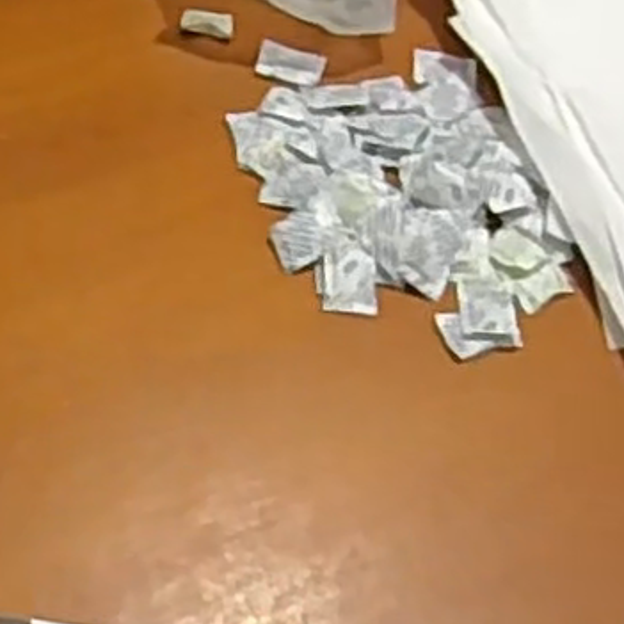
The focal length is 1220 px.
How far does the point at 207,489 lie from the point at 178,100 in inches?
10.00

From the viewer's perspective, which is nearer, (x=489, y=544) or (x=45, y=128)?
(x=489, y=544)

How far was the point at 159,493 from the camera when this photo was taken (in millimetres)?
608

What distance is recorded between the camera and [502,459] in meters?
0.646

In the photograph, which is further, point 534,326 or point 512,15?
point 512,15

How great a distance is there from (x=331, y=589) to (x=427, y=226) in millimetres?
204

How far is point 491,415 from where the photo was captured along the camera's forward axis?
0.658m

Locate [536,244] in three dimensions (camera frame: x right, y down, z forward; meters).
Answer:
(0.124, -0.039, 0.704)

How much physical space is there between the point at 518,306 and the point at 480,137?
11.2 cm

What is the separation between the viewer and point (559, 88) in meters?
0.741

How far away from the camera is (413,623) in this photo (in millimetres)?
595

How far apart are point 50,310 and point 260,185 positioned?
142 millimetres

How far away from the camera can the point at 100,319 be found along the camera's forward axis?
661 mm

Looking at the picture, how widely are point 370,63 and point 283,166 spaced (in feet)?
0.357

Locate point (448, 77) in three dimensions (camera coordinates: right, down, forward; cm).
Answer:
(8.6, -14.8, 76.9)

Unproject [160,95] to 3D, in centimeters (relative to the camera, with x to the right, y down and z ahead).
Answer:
(-9.3, -13.4, 73.9)

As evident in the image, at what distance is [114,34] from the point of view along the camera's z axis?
761 mm

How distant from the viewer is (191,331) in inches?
25.87

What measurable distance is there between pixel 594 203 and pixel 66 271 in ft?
0.972

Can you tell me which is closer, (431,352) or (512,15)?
(431,352)

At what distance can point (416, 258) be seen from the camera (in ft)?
2.228
